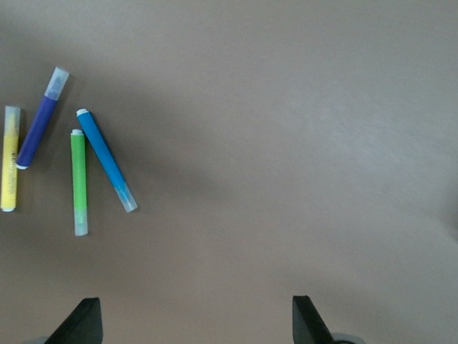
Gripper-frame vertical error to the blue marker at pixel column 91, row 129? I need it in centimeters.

Up: 9.8 cm

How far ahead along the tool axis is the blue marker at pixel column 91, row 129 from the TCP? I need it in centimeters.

21.7 cm

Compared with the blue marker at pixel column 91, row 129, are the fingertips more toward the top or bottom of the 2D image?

Bottom

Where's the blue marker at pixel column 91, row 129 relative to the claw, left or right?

Left

